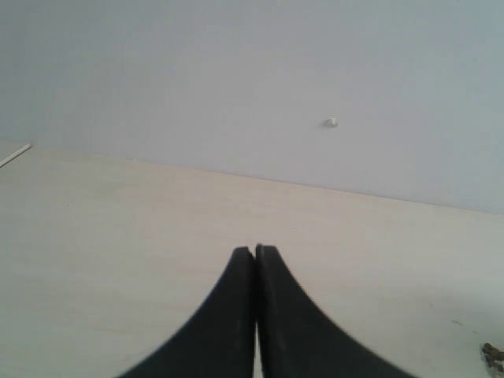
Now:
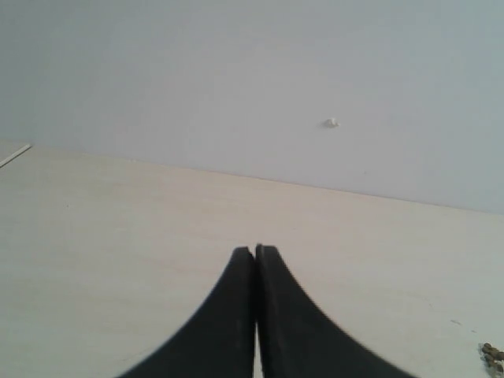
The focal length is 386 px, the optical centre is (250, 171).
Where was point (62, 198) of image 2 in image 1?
[62, 198]
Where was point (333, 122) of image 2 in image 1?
[333, 122]
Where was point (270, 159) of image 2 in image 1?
[270, 159]
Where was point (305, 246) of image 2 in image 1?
[306, 246]
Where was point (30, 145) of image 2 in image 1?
[30, 145]
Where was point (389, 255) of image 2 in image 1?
[390, 255]
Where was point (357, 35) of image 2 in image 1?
[358, 35]
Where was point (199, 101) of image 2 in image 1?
[200, 101]
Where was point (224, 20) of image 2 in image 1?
[225, 20]
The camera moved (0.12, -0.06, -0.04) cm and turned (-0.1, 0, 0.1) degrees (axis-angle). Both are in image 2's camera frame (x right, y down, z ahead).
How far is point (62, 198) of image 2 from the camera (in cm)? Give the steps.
Match in image 1: (62, 198)
Lens distortion: small
With the camera's turn undone = (62, 198) rotated by (0.1, 0, -0.1) degrees = (62, 198)
Shift in x = 62 − 62 = 0 px, too small to triangulate
Depth by eye ≈ 56.0 cm
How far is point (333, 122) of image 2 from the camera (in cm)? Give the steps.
Match in image 1: (333, 122)
Lens distortion: small
With the camera's turn undone = (333, 122) rotated by (0.1, 0, -0.1) degrees = (333, 121)
Shift in y = 121 − 122 = -1 px, too small to triangulate
Depth by eye ≈ 65.3 cm
